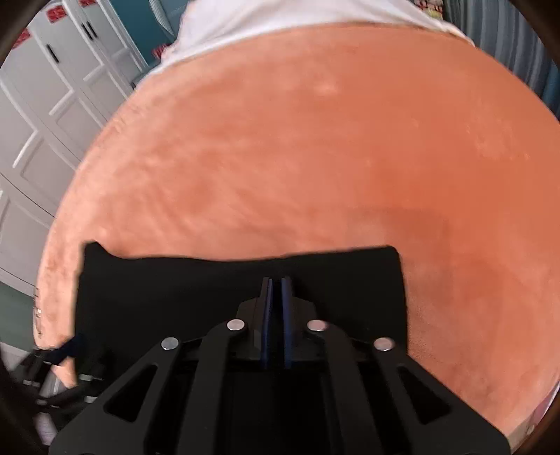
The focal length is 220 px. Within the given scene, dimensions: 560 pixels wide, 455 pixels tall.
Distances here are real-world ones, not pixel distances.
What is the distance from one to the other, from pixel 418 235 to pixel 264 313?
0.143m

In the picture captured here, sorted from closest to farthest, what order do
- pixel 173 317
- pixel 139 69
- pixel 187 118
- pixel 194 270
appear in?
pixel 173 317, pixel 194 270, pixel 187 118, pixel 139 69

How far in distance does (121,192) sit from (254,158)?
24.3 centimetres

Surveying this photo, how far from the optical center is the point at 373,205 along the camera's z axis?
177mm

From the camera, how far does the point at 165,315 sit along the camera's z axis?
15.4 centimetres

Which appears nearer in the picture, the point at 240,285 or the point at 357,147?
the point at 240,285

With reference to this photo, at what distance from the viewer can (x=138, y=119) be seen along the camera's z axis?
1.467ft

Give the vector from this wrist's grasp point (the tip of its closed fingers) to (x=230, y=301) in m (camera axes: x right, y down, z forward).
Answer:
(-0.037, 0.018, 0.023)

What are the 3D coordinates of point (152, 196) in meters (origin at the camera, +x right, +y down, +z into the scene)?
(-0.173, -0.043, 0.258)

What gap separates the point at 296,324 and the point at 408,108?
1.021 ft

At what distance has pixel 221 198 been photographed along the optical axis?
221mm

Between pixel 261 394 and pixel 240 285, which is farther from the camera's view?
pixel 240 285

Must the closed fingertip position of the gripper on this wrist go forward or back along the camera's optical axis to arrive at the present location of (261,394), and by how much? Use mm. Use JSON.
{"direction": "back", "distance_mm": 20}

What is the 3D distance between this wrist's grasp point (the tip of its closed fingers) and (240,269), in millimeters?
48

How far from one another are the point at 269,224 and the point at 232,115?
215 millimetres

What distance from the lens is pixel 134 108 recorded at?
1.739 feet

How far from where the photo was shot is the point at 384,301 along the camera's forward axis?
12.7 cm

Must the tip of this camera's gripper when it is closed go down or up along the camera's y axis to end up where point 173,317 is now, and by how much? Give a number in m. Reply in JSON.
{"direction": "down", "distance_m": 0.038}

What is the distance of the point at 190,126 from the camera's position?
0.323 meters

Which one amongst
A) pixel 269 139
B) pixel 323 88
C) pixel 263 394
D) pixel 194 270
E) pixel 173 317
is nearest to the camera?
pixel 263 394

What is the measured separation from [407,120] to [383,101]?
5.3 centimetres

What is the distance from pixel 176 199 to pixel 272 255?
145 millimetres

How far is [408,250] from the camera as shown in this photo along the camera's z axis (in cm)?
15.1

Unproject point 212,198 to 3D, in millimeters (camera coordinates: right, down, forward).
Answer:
(-71, -32, 224)

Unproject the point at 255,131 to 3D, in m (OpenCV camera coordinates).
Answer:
(-0.031, -0.127, 0.264)

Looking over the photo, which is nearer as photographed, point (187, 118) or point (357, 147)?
point (357, 147)

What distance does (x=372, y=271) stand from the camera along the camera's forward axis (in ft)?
0.461
